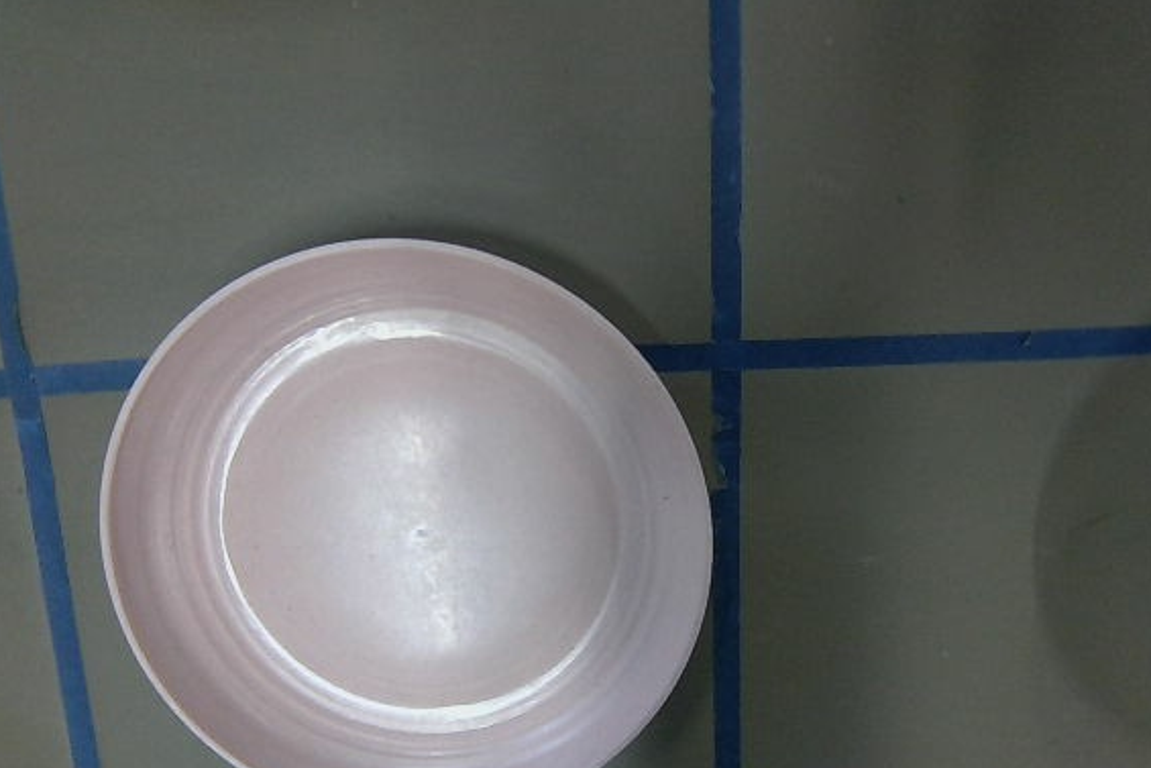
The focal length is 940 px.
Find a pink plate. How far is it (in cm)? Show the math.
Pixel: (404, 557)
Edge pixels: (100, 532), (711, 532)
Size in pixels = 711 - 100 = 611 px
True size ≈ 20.6 cm
Distance from the camera = focal length × true size / size in pixels = 940 × 20.6 / 611 = 31.7 cm
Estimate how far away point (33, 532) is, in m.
0.340
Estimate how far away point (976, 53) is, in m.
0.300
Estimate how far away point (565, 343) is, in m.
0.313
